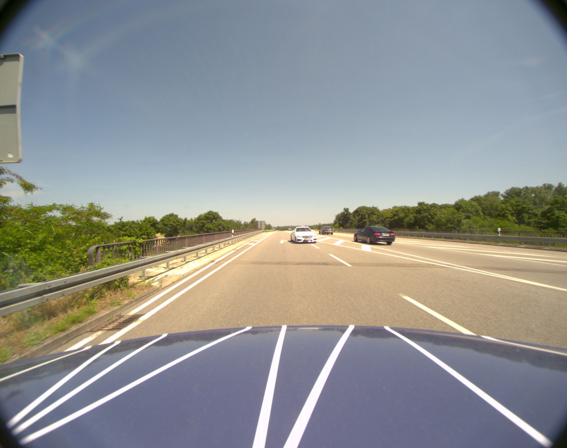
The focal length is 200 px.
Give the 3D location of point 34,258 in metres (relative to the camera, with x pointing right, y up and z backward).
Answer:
(-8.15, -1.04, -6.49)

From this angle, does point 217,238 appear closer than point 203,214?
Yes

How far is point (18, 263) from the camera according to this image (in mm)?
5452

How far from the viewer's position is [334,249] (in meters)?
13.1

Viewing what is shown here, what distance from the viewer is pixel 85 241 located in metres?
10.2

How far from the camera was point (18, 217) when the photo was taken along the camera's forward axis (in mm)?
7117

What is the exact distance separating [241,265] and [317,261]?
3378 mm

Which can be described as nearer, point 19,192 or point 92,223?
point 19,192

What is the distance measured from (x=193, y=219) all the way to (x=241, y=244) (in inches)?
2394

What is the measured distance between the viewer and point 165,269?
24.8ft

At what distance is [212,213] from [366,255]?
61.4m

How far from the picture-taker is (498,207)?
55.4 m

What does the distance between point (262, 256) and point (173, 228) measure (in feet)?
206

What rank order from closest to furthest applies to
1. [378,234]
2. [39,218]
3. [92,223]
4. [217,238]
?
[39,218]
[92,223]
[378,234]
[217,238]

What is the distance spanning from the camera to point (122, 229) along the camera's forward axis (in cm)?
4394

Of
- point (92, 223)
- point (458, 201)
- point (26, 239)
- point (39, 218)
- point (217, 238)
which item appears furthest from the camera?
point (458, 201)

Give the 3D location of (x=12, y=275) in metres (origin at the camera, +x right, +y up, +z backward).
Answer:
(-7.90, -1.43, -5.77)

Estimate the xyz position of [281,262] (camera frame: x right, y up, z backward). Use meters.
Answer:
(-0.14, -1.65, -9.15)

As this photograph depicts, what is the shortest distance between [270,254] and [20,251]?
947 centimetres

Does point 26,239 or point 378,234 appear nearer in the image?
point 26,239

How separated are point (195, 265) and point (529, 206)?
8128 cm

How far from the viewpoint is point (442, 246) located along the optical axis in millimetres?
15099

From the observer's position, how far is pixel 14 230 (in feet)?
22.3
